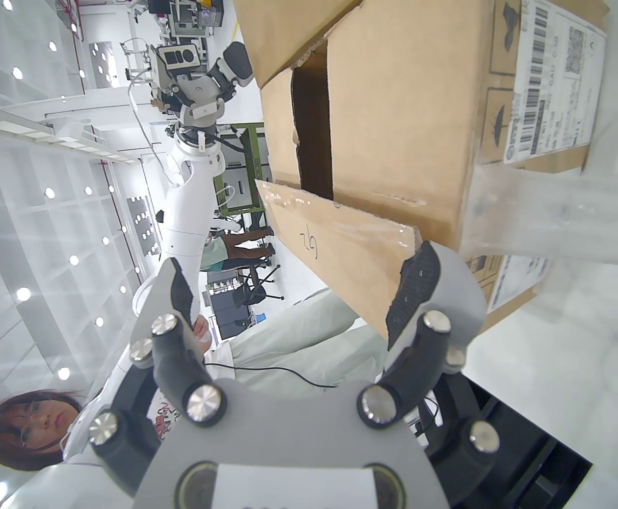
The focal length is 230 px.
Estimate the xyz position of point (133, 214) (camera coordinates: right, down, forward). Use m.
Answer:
(-4.719, -0.918, 6.341)

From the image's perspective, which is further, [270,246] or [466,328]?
[270,246]

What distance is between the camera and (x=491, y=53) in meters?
0.084

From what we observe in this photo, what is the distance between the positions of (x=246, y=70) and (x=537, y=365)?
50.9 cm

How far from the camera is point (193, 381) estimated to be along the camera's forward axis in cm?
6.3

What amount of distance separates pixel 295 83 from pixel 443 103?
168 mm

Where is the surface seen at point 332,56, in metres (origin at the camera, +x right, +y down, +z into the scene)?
(0.022, -0.135, 0.155)

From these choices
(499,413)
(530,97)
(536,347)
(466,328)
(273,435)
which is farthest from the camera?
(499,413)

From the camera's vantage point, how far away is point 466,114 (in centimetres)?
9.4

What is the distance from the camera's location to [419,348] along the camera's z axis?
0.067m

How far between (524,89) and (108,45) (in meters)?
7.916

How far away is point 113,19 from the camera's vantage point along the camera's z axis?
4.477m

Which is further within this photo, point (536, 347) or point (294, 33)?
point (536, 347)

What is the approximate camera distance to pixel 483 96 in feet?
0.295

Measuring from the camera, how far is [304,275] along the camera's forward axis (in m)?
2.648

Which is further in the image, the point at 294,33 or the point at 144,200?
the point at 144,200

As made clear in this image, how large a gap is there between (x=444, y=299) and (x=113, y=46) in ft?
25.852

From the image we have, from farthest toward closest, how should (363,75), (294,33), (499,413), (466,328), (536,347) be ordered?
1. (499,413)
2. (536,347)
3. (294,33)
4. (363,75)
5. (466,328)

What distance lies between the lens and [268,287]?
3.972m

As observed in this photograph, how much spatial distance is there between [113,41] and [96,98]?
1453mm

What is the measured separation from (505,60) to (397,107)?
0.050 m

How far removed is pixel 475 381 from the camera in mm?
300

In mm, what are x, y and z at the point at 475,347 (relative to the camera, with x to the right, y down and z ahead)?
(231, 133, 291)
